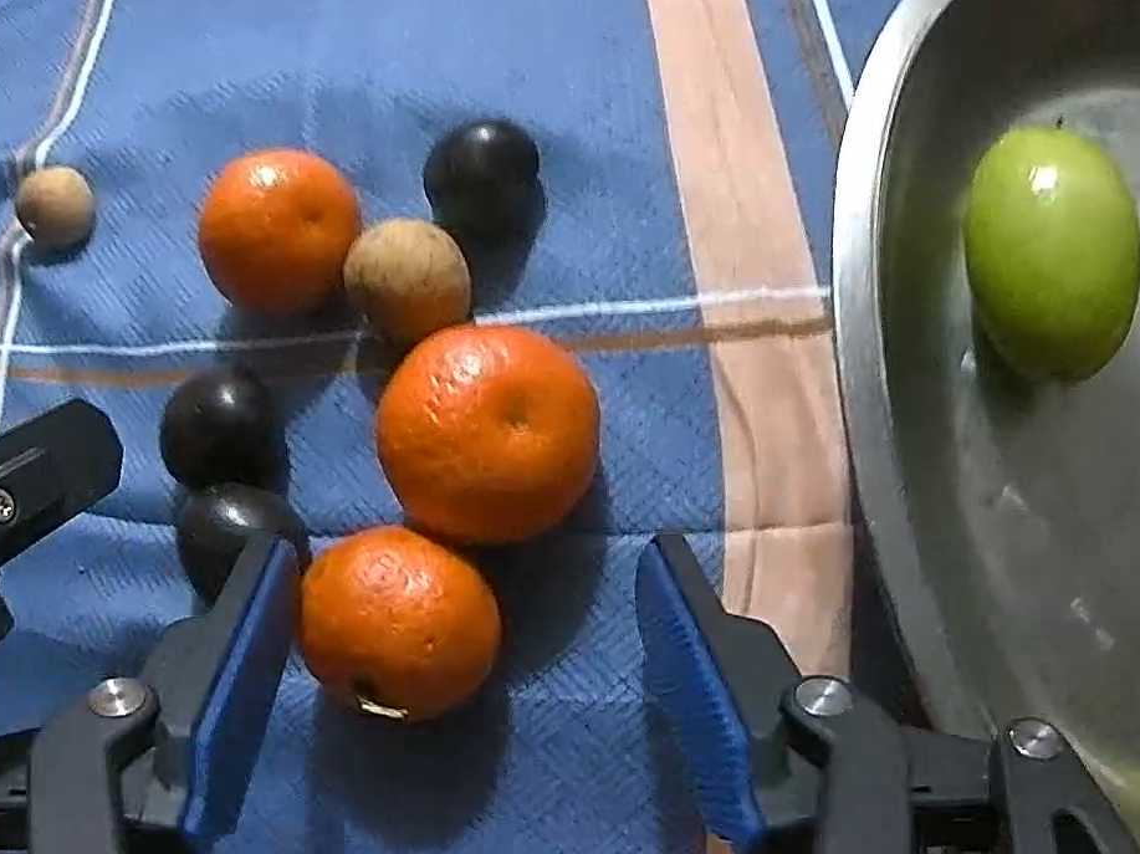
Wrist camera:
Planning a pinch grasp on the orange at pixel (487, 424): how wide is it (mm)? -> 38
I'd like the distance from the camera to the orange at pixel (487, 424). Use mm. -> 123
Depth of the steel bowl at pixel (1082, 491) from the viewer (mm)? -> 117
